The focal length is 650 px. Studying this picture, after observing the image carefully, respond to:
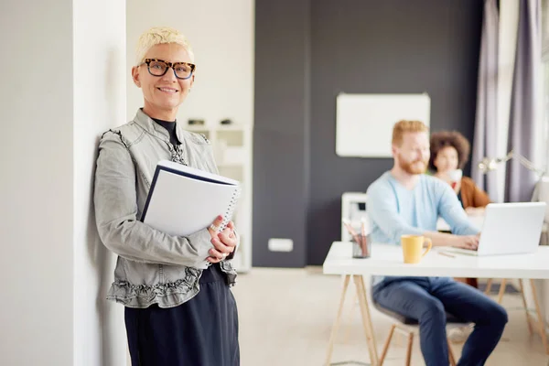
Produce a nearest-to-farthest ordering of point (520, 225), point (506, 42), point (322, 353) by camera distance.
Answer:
point (520, 225) → point (322, 353) → point (506, 42)

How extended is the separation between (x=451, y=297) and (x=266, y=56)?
426 cm

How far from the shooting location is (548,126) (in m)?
5.46

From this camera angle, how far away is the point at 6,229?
1601 mm

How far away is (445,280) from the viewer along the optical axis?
3.04 meters

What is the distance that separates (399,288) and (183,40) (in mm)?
1624

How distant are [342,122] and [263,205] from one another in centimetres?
123

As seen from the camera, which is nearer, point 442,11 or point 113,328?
point 113,328

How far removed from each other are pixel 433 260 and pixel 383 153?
4139 millimetres

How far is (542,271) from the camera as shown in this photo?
2586mm

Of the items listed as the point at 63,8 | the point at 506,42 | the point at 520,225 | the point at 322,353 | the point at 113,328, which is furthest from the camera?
the point at 506,42

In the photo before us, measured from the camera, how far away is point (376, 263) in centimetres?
268

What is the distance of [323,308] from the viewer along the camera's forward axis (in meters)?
5.03

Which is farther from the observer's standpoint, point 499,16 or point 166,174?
point 499,16

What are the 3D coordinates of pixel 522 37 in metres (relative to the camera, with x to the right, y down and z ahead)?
(1.91, -1.12, 4.97)

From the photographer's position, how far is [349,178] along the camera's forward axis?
6910 millimetres

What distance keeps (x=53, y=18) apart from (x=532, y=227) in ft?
7.38

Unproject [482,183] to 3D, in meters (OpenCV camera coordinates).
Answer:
(1.99, 0.00, 6.18)

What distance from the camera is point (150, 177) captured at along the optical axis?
1.75 metres

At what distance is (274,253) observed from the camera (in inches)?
264

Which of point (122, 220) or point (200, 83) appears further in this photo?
point (200, 83)

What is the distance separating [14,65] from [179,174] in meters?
0.48

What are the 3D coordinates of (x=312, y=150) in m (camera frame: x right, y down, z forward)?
(0.41, -0.35, 6.96)
